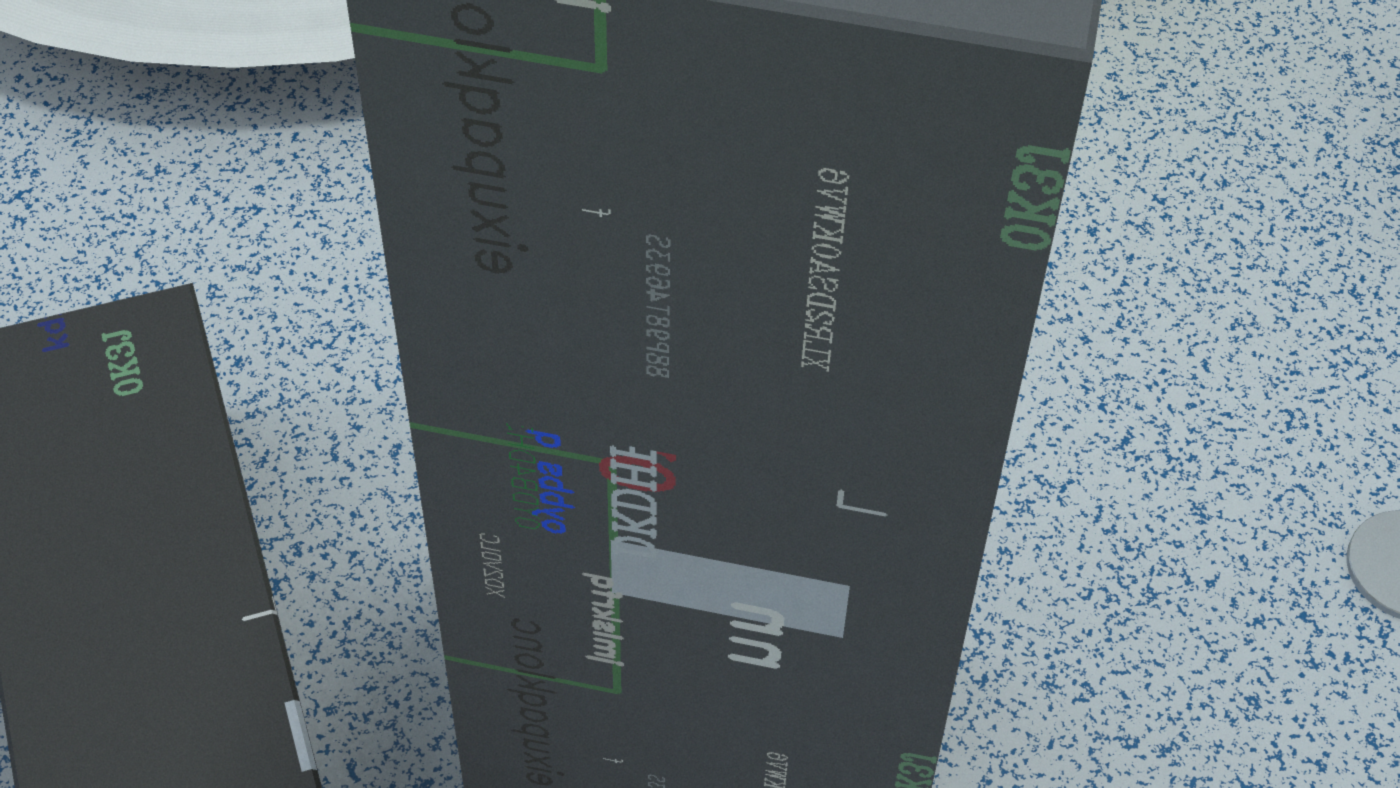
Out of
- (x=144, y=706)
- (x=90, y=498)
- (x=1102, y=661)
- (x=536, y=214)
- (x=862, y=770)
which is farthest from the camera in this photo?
(x=1102, y=661)

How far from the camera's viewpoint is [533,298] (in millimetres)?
242

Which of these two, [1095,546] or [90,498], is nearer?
[90,498]

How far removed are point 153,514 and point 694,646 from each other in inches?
4.76

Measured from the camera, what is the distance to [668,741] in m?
0.317

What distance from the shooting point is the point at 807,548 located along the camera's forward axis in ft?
0.884

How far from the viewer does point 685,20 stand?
0.204 m

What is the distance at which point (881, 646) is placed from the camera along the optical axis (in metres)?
0.284

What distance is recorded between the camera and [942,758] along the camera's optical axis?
0.390 metres

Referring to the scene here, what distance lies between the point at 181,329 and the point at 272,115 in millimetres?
101

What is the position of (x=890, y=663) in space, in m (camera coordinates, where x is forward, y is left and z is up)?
(0.287, -0.025, -0.035)

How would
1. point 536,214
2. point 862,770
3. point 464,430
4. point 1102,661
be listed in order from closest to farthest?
point 536,214, point 464,430, point 862,770, point 1102,661

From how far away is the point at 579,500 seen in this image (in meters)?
0.272

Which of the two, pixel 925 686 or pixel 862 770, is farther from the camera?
pixel 862 770

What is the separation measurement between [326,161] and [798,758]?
215mm

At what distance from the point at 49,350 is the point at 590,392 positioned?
0.569 feet

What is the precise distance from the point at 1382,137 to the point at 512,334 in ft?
0.979

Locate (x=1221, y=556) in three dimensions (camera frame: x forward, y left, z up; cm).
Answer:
(41.7, -10.0, -3.1)

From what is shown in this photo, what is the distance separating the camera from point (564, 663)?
30.5 centimetres

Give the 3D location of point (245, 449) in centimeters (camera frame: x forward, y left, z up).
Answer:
(42.8, 8.9, -1.1)

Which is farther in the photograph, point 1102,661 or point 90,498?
point 1102,661

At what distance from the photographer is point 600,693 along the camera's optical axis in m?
0.310

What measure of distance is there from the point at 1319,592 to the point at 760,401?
0.202m
